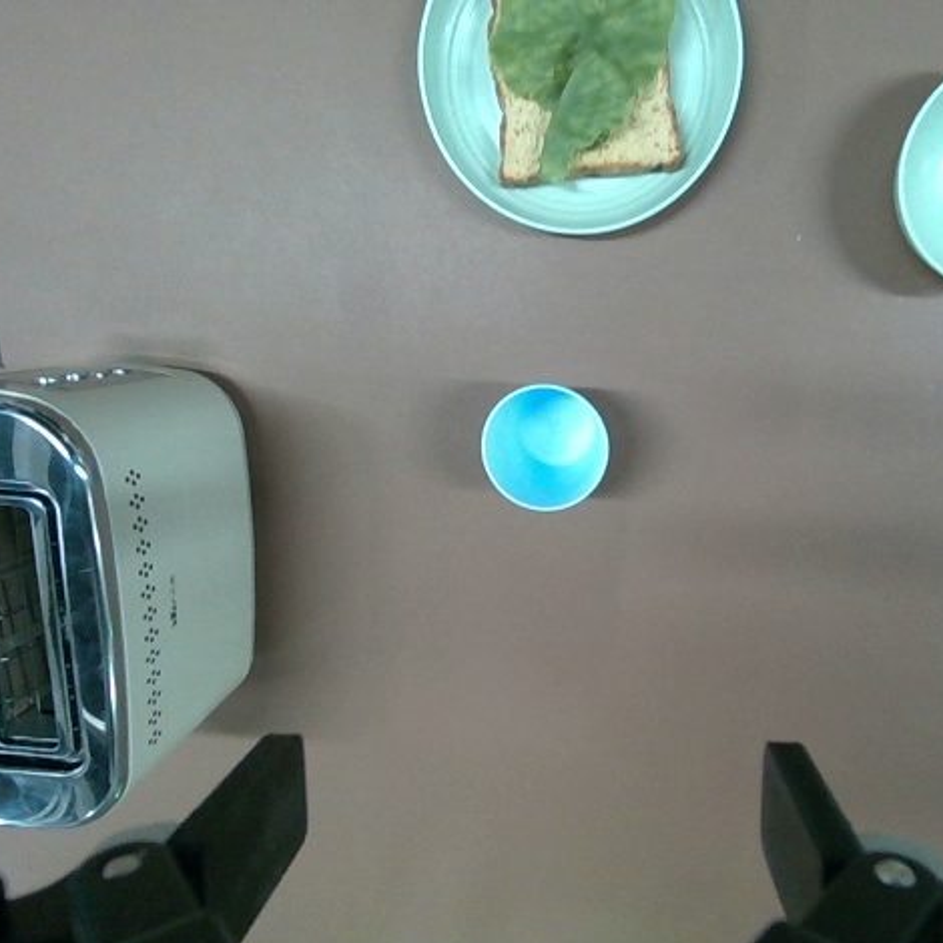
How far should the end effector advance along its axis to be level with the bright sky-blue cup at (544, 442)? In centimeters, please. The bright sky-blue cup at (544, 442): 38.5 cm.
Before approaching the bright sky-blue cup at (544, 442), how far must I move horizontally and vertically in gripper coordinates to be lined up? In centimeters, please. You'd move 1.8 cm to the left and 6.2 cm up.
